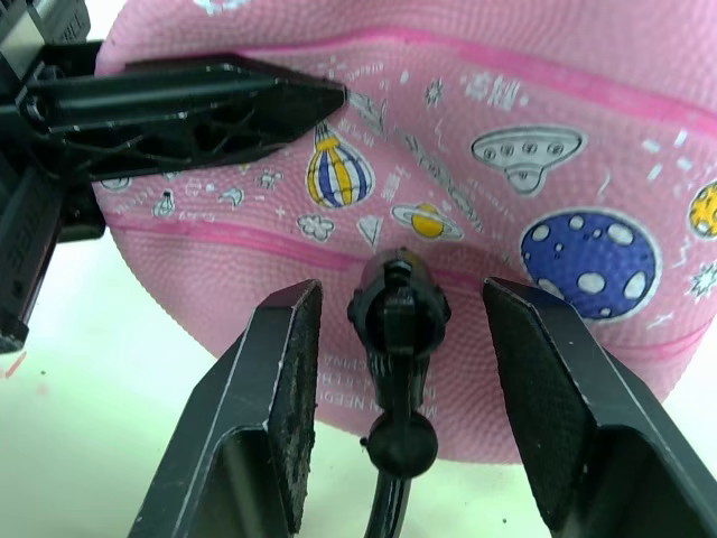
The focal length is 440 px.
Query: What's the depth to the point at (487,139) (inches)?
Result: It's 3.5 inches away.
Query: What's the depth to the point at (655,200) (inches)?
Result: It's 3.1 inches away.
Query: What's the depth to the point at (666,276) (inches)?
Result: It's 3.3 inches away.
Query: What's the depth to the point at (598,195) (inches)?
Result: It's 3.3 inches away.
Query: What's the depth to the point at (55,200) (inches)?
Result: It's 4.3 inches away.
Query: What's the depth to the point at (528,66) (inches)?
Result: It's 3.2 inches away.
